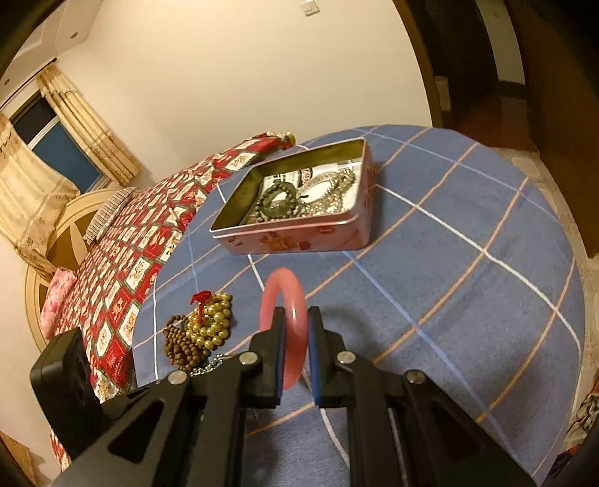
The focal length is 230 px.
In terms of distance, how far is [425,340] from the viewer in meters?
0.137

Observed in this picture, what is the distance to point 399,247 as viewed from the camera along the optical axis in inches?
7.74

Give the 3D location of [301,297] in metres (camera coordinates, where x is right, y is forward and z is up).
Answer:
(0.004, 0.115, -0.021)

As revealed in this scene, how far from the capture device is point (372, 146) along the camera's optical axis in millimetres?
312

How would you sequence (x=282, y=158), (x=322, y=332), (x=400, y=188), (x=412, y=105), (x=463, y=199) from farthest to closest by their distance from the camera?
(x=412, y=105) → (x=282, y=158) → (x=400, y=188) → (x=463, y=199) → (x=322, y=332)

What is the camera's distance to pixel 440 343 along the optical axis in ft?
0.423

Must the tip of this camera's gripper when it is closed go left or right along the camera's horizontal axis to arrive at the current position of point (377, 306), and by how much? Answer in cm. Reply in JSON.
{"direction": "right", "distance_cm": 6.8}

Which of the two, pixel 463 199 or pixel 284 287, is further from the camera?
pixel 463 199

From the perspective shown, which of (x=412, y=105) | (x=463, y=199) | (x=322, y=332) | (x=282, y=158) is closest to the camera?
(x=322, y=332)

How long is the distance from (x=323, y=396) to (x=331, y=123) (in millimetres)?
1561

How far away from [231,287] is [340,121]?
4.584ft

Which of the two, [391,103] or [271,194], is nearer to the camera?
[271,194]

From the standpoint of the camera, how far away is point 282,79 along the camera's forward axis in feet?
3.708

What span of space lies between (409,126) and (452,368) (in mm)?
354

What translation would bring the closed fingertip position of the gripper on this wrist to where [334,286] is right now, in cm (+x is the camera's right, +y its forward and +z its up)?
(3.8, 7.8, 0.9)

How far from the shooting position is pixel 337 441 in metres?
0.116

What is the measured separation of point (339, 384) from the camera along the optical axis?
6.6 centimetres

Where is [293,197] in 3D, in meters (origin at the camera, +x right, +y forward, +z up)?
(0.001, 0.314, 0.082)

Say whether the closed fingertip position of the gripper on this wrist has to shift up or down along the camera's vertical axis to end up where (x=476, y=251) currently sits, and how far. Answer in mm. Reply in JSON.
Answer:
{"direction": "up", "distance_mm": 40}

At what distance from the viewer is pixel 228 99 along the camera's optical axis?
135.9 centimetres

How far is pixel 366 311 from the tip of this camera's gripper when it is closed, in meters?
0.076

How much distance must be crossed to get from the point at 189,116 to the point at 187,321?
6.555 feet

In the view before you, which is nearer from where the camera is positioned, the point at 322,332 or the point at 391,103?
the point at 322,332

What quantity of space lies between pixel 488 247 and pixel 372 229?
12.1 centimetres

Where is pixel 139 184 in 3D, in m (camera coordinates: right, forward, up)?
(-1.571, 1.880, 0.733)

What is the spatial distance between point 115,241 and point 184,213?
74.9 centimetres

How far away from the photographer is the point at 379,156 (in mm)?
291
